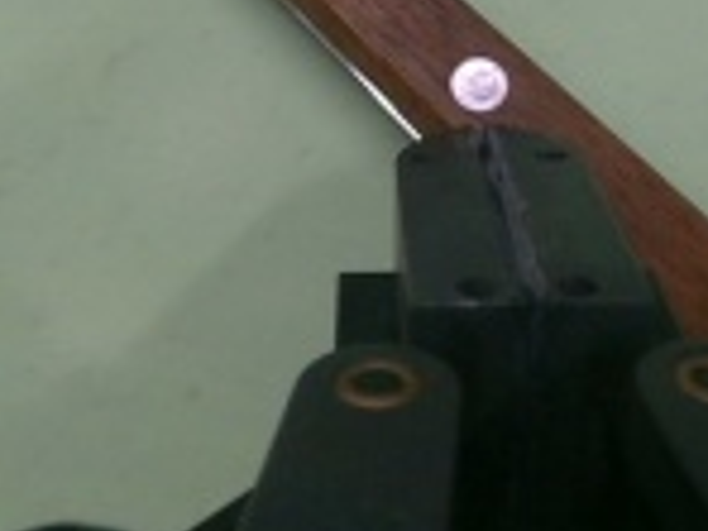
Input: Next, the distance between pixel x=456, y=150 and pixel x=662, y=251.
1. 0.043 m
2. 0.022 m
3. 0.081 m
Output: 2
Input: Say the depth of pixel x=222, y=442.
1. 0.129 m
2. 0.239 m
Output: 1
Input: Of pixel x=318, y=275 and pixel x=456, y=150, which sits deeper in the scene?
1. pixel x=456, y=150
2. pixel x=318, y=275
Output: 2
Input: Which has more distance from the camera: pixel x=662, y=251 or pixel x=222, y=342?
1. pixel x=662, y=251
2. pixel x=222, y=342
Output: 2
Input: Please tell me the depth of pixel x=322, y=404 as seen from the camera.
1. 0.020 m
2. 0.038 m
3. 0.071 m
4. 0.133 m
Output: 3
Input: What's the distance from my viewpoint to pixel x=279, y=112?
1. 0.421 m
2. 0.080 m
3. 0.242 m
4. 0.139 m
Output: 4
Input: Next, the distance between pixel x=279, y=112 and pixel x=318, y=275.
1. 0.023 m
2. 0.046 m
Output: 1
